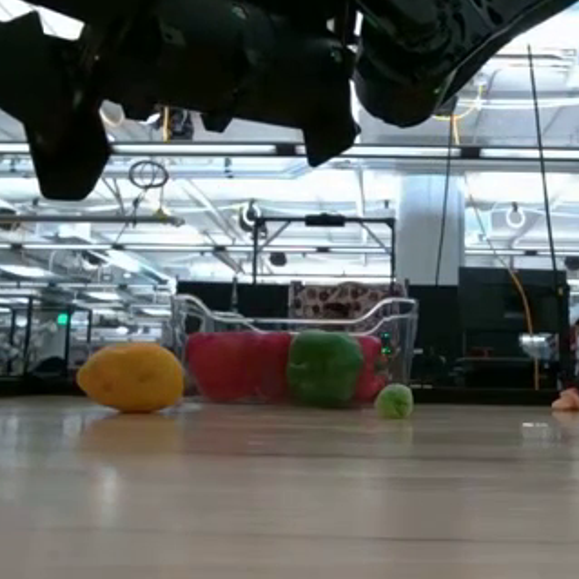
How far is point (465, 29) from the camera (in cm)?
31.0
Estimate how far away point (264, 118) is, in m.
0.32
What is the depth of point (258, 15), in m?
0.29
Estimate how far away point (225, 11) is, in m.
0.27
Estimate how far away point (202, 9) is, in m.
0.26
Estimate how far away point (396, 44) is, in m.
0.30
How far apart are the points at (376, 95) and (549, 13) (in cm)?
12.1
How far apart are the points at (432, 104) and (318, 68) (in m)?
0.07
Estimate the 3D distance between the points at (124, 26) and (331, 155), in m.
0.12
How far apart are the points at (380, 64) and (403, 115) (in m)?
0.04
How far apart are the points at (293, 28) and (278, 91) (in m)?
0.03
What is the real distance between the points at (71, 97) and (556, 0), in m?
0.27
